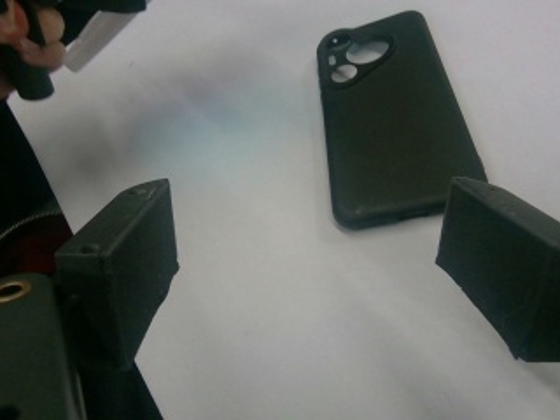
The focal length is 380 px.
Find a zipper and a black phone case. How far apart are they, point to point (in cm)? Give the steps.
Zipper: pixel (18, 224), depth ~ 31.1 cm
Black phone case: pixel (398, 142), depth ~ 21.0 cm
Difference across the image ~ 28.5 cm
Depth difference = 31.1 - 21.0 = 10.1 cm
Distance = sqrt(difference across the image**2 + depth difference**2) = sqrt(28.5**2 + 10.1**2) = 30.2 cm
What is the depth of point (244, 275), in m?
0.213
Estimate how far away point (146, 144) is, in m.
0.314
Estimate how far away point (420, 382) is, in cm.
15.5
